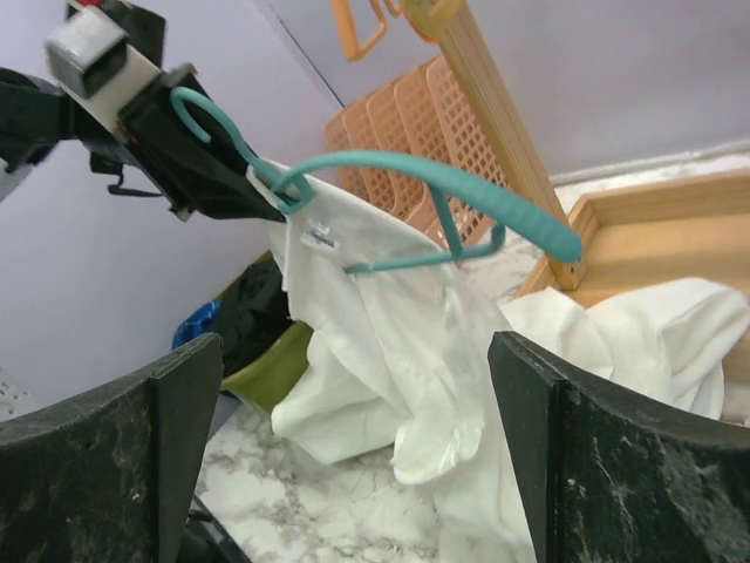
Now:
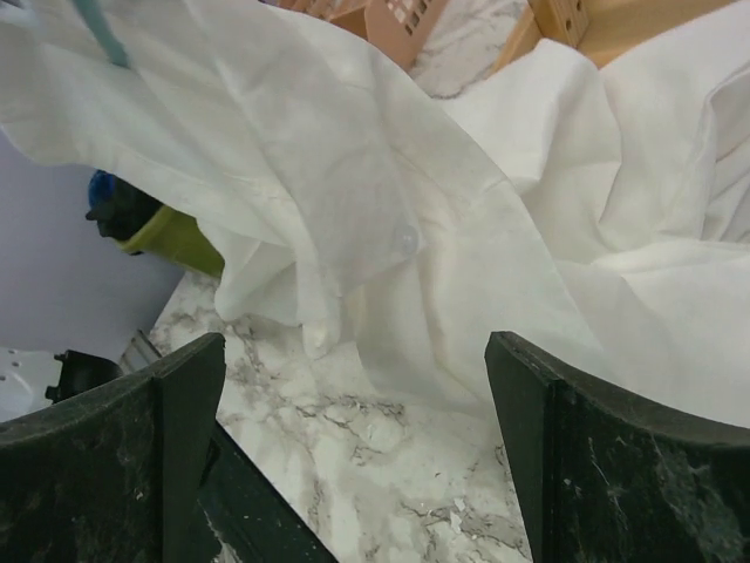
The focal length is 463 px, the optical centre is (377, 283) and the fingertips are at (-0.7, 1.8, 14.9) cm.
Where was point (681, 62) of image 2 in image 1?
[642, 309]
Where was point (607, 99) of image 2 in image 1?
[595, 328]
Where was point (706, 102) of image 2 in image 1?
[658, 334]
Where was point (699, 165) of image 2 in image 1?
[662, 373]
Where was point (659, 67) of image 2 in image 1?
[630, 309]
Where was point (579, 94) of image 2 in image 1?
[573, 326]
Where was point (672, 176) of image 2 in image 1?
[646, 378]
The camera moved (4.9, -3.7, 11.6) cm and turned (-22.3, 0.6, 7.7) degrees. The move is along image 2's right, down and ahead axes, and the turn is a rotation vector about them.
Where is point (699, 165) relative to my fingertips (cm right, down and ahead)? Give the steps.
In image 1: (662, 373)
Lens distortion: small
Without the rotation = (662, 373) rotated by (22.3, -0.6, -7.7) degrees = (657, 151)
Shift in x = 657 - 699 = -42 px
Pixels from centre = 657 - 377 = 280 px
Depth = (focal length × move right - pixels from centre × move ahead) / shift = (463 × 4.9 - 280 × 11.6) / (-42) = (2268.7 - 3248) / (-42) = -979.3 / (-42) = 23.3 cm
Right of the camera ≈ 16.4 cm
Down from the camera ≈ -6.0 cm
From the fingertips = (right, down, depth) - fingertips = (16.4, -6.0, 23.3) - (-0.7, 1.8, 14.9) = (17.1, -7.8, 8.4) cm
Would closing now pinch that exact spot? no
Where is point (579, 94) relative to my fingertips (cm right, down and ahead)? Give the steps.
In image 1: (573, 326)
Lens distortion: too large to triangulate
Depth ≈ 26.9 cm
Right of the camera ≈ 11.9 cm
Down from the camera ≈ -11.1 cm
From the fingertips = (right, down, depth) - fingertips = (11.9, -11.1, 26.9) - (-0.7, 1.8, 14.9) = (12.6, -12.9, 12.0) cm
Would closing now pinch that exact spot? no
